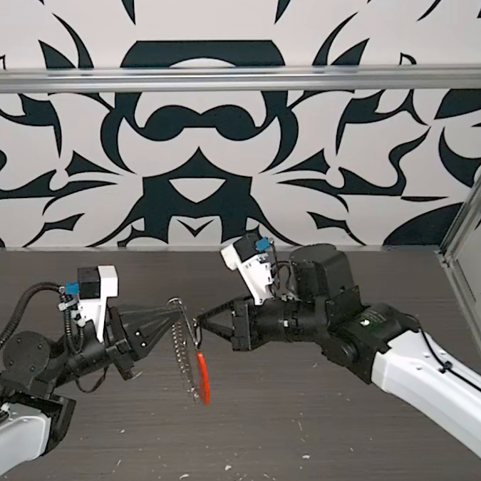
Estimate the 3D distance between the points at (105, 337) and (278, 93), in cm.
60.6
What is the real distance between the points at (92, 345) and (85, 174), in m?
0.558
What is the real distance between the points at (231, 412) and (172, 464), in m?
0.146
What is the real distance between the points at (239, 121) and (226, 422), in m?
0.573
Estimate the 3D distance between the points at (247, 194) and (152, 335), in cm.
57.8
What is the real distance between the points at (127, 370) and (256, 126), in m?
0.611
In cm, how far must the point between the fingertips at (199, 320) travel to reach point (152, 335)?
9.2
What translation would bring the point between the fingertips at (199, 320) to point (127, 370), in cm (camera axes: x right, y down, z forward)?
-9.6, 6.1, -9.1
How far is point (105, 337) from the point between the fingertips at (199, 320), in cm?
16.1
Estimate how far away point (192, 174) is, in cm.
113.0
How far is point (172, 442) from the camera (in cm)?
94.3
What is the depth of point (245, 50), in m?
0.944
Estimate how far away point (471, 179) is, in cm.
115.8
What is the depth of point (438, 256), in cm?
126.4
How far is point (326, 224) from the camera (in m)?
1.252
